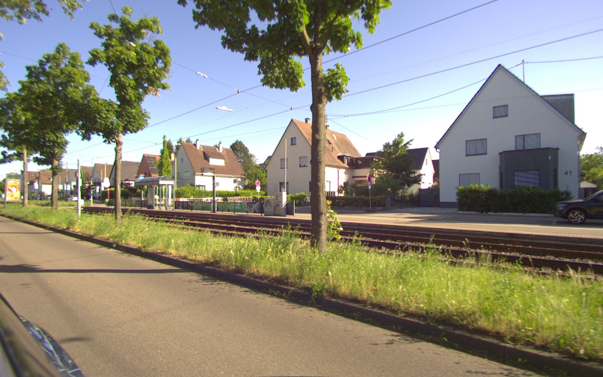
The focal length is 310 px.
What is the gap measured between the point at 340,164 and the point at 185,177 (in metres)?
31.1

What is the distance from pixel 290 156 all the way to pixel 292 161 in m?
0.70

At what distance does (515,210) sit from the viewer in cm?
1987

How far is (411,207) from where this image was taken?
3037cm

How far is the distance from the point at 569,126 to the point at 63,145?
33.8m

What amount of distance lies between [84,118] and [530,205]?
24564 millimetres

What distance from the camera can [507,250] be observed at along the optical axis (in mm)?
8327

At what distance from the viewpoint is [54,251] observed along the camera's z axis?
29.0 feet

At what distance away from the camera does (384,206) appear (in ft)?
83.8

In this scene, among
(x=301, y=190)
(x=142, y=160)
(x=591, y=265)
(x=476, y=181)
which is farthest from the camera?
(x=142, y=160)

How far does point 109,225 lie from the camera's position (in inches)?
464

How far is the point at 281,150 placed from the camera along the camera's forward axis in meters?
41.8

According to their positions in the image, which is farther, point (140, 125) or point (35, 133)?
point (35, 133)

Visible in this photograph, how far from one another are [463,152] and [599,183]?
59.7 ft

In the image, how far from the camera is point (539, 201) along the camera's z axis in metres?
19.0

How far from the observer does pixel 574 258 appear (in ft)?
24.3

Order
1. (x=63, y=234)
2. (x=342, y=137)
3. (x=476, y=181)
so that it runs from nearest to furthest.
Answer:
(x=63, y=234), (x=476, y=181), (x=342, y=137)

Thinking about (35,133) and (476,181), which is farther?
(476,181)

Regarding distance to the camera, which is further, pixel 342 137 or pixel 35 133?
pixel 342 137

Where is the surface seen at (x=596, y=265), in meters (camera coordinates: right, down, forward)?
(5.86, 1.48, 6.12)

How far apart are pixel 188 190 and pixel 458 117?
38311 mm

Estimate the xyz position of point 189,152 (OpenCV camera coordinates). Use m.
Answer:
(-20.12, -6.29, 58.55)

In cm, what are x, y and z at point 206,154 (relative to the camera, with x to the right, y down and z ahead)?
(-1777, -630, 6130)
